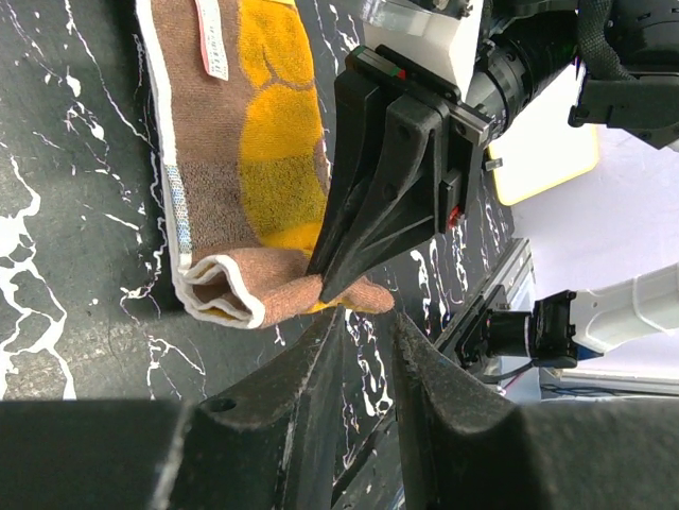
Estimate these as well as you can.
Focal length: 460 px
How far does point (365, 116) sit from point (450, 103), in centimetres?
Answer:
3.9 centimetres
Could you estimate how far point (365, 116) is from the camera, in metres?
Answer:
0.211 metres
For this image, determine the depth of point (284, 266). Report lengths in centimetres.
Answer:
25.6 centimetres
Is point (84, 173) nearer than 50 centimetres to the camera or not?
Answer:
yes
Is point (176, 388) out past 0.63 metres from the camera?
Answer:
no
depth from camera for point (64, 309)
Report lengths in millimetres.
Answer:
212 millimetres
